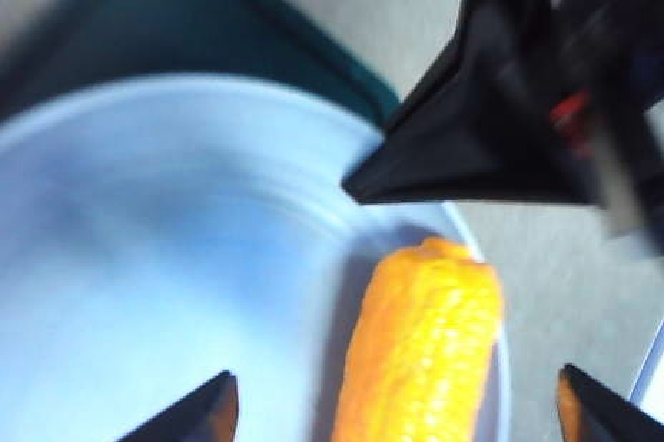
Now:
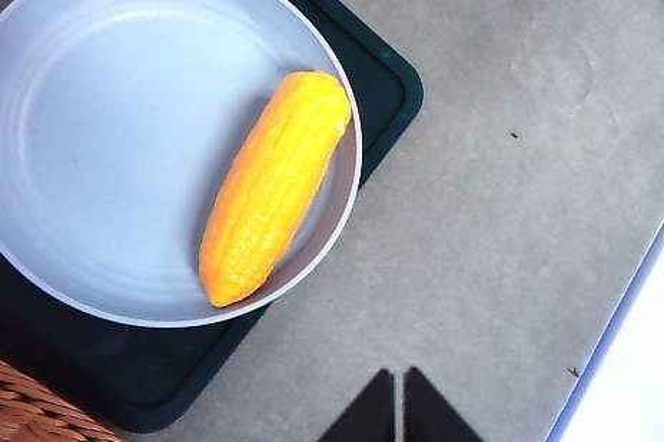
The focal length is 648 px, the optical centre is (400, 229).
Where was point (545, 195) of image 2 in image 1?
[554, 233]
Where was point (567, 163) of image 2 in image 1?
hidden
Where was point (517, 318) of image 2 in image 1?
[527, 386]
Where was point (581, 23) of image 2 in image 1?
hidden
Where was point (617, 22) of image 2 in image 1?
hidden
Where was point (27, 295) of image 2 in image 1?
out of view
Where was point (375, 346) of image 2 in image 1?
hidden
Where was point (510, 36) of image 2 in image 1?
hidden
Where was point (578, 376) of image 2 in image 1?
out of view
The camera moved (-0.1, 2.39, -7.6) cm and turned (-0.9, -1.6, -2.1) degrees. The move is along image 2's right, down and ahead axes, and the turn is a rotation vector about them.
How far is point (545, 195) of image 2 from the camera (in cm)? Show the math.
In image 1: (554, 233)
Lens distortion: small
Corrected for the turn = (554, 233) rotated by (0.9, 1.6, 2.1) degrees = (573, 229)
Disparity in y = 229 − 195 = 34 px
Pixels from centre = 229 − 229 = 0 px
Depth = (focal length × move down − pixels from centre × move ahead) ÷ disparity = (648 × 2.39 − 0 × (-7.6)) ÷ 34 = (1548.72 − 0) ÷ 34 = 1548.72 ÷ 34 = 45.6 cm
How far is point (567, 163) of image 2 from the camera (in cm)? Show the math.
In image 1: hidden, so can't triangulate
Depth by eye ≈ 45.9 cm
